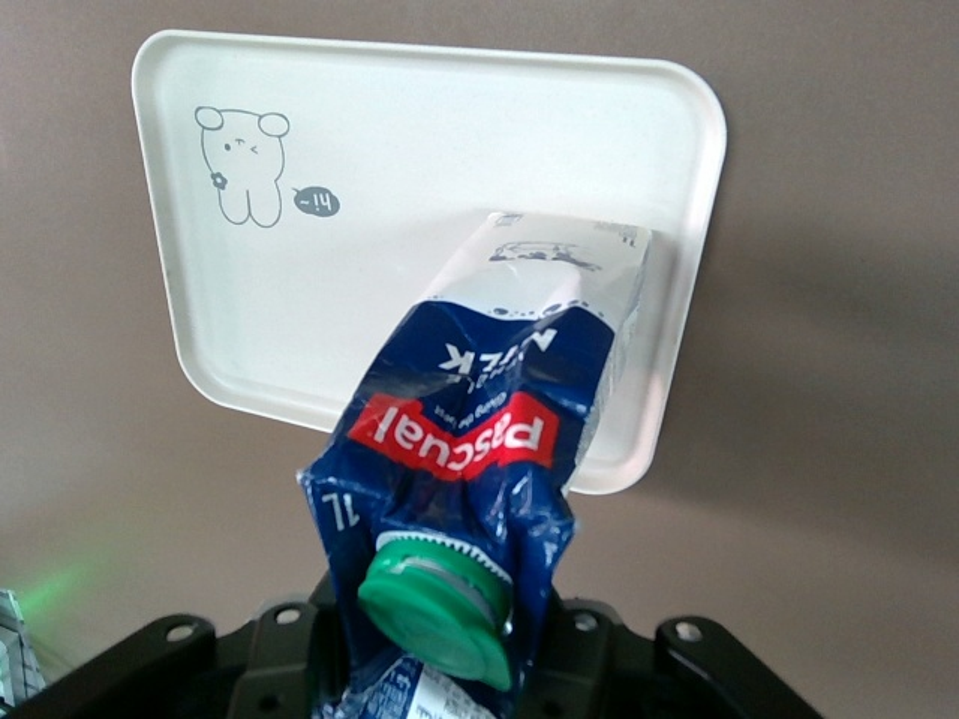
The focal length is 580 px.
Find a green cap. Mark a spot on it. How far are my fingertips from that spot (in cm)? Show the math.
Where the fingertips would meet: pixel (445, 572), depth ≈ 16.4 cm
Green cap: pixel (430, 598), depth ≈ 11.0 cm
Ahead = object depth − fingertip depth = 11.0 − 16.4 = -5.4 cm
Right of the fingertips ≈ 0.1 cm
Down from the fingertips ≈ -1.5 cm
Distance = √(ahead² + right² + down²) = √((-5.4)² + 0.1² + (-1.5)²) = 5.6 cm
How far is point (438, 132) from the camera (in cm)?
28.4
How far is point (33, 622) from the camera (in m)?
0.62
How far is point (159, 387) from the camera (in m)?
0.42
